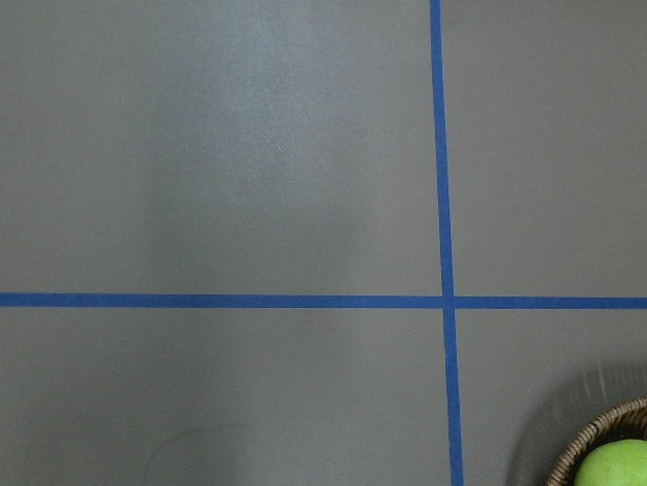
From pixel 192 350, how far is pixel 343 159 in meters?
0.194

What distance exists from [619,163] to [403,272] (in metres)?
0.232

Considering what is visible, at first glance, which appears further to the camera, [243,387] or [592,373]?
[592,373]

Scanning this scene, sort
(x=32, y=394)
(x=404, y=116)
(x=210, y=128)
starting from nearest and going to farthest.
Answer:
(x=32, y=394) → (x=210, y=128) → (x=404, y=116)

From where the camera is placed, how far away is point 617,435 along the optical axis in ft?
1.214

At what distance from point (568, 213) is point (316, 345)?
0.818ft

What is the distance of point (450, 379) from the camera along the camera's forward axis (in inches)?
14.85

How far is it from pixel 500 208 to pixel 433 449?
20.5 centimetres

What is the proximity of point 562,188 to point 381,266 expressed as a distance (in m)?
0.181

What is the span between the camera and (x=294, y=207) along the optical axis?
1.263 ft

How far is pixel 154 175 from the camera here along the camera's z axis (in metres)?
0.374

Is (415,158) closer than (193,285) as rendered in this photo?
No

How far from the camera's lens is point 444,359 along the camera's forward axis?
38.0 cm

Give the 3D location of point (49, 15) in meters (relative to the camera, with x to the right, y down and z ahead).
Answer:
(-0.225, -0.186, 0.386)

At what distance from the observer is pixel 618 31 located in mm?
461

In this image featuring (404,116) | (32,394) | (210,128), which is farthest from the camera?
(404,116)

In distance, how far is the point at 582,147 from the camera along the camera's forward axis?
431mm

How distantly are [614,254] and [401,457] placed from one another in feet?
0.835

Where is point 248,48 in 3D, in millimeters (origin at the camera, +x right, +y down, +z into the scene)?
(-64, -166, 405)

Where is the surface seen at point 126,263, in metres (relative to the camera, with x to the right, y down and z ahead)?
(-0.150, 0.015, 0.360)

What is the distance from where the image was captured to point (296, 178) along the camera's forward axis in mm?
390

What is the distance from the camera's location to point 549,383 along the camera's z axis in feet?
1.271

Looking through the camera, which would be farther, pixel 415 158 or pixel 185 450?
pixel 415 158
